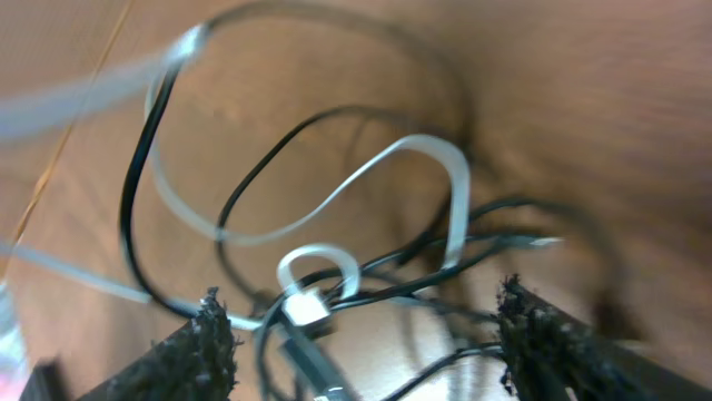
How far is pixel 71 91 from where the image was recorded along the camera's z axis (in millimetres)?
665

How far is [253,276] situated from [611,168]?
264mm

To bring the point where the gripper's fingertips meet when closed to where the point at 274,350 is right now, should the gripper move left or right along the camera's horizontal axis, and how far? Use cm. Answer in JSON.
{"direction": "left", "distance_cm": 6.0}

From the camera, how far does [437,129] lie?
248 mm

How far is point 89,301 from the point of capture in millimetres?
458

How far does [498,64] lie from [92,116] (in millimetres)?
687

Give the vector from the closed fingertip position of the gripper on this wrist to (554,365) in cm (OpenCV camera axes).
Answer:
(3.6, -0.5, -3.1)

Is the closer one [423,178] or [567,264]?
[567,264]

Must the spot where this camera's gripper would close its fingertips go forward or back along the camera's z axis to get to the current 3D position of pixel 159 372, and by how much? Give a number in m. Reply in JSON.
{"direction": "back", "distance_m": 0.029}

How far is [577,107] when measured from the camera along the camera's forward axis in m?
0.202

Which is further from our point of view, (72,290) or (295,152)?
(72,290)

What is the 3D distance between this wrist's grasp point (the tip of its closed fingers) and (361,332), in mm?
154

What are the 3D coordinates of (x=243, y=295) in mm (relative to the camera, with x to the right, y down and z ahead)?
(-94, 83, 308)

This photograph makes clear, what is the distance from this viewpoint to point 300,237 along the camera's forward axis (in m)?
0.289

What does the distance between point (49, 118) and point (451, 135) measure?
755 mm

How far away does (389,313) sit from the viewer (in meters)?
0.232

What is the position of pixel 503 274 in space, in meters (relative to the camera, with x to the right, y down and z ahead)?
(0.084, 0.042, 0.201)

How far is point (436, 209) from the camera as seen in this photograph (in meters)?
0.233

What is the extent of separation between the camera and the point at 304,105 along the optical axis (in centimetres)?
32.9

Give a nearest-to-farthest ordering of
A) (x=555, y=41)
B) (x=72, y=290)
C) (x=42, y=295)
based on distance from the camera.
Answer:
(x=555, y=41) < (x=72, y=290) < (x=42, y=295)

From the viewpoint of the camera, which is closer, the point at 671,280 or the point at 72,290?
the point at 671,280

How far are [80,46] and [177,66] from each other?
1.023 feet

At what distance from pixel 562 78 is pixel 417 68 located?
99mm

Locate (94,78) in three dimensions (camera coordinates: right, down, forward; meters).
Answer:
(-0.491, -0.228, 0.678)

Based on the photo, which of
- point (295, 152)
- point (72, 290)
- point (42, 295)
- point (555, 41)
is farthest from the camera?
point (42, 295)

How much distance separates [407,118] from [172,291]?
0.288m

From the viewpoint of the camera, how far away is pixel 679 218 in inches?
6.52
